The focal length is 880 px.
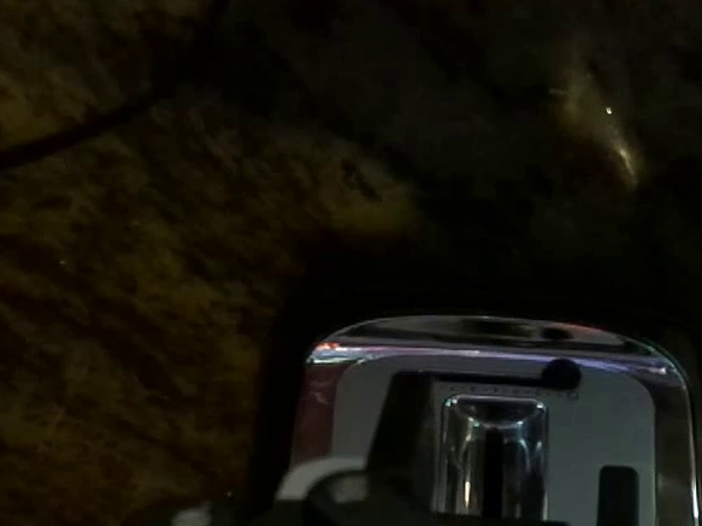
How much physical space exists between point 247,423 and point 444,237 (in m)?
0.140

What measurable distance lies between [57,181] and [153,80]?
60 millimetres

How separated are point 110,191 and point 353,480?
0.245 metres

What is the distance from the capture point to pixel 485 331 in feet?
0.985

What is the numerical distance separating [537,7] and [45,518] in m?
0.360

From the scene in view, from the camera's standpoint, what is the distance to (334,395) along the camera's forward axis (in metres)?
0.294

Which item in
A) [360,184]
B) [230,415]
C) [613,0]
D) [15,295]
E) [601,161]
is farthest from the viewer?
[230,415]

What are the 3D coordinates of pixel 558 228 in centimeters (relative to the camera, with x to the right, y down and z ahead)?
(7.6, -1.3, 31.8)

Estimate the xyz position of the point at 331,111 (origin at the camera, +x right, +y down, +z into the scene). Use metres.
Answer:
(-0.006, -0.051, 0.304)

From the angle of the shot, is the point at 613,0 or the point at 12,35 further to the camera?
the point at 12,35

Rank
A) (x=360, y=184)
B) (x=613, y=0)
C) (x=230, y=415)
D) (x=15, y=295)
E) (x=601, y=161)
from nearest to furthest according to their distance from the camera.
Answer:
(x=613, y=0) < (x=601, y=161) < (x=360, y=184) < (x=15, y=295) < (x=230, y=415)

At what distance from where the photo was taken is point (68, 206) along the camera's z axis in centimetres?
34.7

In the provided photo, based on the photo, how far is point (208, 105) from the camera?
311 millimetres

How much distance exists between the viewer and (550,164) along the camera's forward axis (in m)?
0.302

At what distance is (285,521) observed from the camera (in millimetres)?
117

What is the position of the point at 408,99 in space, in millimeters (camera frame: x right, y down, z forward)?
(20, -54, 297)

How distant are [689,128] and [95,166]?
8.15 inches

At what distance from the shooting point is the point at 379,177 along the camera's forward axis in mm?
317

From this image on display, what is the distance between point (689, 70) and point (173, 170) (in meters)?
0.181

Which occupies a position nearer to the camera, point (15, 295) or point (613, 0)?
point (613, 0)

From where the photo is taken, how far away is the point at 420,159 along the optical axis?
1.018 feet

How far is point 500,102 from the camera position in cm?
29.2

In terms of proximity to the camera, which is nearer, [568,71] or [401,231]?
[568,71]
